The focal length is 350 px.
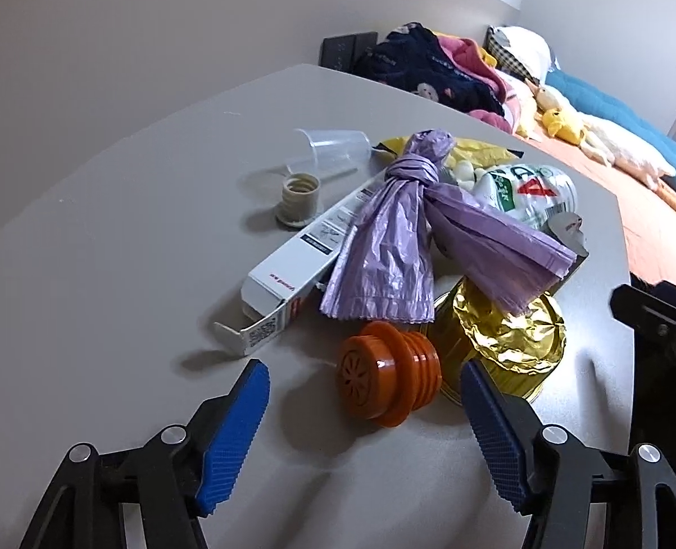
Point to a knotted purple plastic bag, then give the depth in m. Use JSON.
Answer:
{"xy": [410, 233], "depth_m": 0.179}

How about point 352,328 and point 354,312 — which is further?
point 352,328

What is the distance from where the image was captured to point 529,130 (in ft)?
3.621

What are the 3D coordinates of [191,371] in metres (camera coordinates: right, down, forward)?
(-0.073, 0.047, 0.157)

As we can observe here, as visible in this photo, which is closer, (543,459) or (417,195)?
(543,459)

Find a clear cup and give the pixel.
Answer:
(331,149)

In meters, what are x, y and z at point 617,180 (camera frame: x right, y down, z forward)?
(1.129, -0.402, 1.038)

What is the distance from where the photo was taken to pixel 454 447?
144 mm

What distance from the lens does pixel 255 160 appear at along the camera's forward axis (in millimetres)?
278

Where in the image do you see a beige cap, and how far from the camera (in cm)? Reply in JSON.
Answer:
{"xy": [300, 199], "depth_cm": 21.4}

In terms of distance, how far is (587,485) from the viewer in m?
0.048

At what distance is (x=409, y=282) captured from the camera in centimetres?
16.3

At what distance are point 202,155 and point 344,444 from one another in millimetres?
259

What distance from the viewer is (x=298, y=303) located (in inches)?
6.77

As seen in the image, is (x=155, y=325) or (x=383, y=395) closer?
(x=383, y=395)

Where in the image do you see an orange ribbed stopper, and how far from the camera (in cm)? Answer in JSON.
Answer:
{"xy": [388, 379], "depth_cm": 12.6}

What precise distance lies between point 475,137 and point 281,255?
0.302 metres

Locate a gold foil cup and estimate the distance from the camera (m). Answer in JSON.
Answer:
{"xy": [506, 345], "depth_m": 0.146}

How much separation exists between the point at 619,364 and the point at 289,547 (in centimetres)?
23.5

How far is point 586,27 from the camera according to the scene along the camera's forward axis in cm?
161.8

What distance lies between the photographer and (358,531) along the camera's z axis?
0.117 meters

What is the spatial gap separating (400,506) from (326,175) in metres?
0.230

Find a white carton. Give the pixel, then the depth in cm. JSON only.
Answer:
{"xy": [298, 272], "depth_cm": 16.9}
